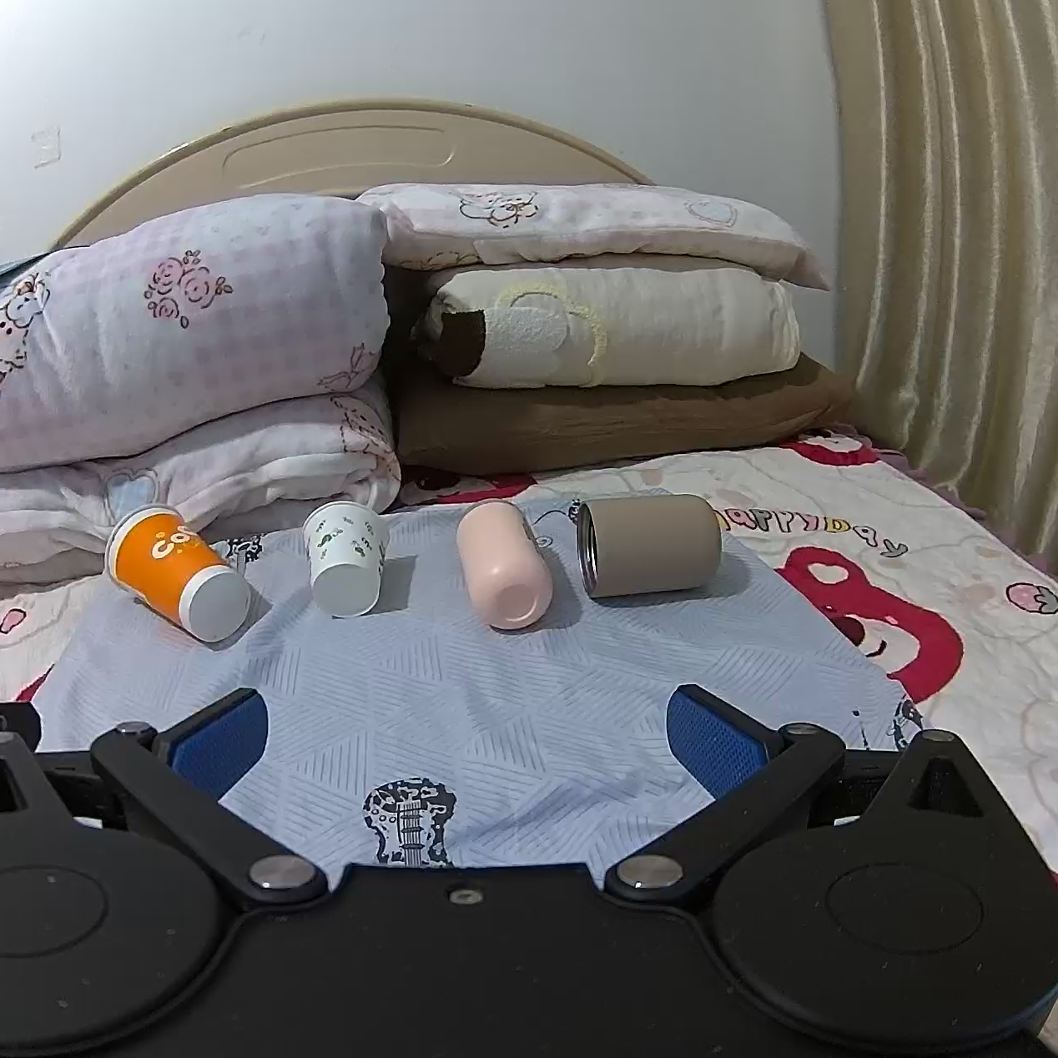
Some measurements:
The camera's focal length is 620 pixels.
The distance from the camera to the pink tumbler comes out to 43.0 cm.
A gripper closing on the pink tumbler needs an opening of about 5.7 cm.
